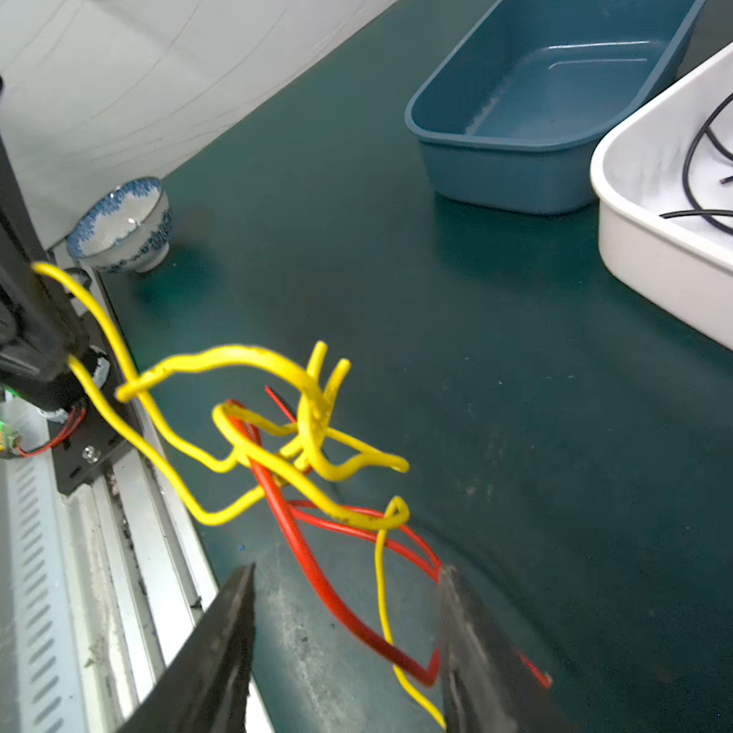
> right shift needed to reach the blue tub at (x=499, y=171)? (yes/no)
Yes.
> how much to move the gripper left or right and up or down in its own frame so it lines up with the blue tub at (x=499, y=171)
4.4 in right / 2.5 in up.
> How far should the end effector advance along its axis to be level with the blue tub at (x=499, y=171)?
9.7 in.
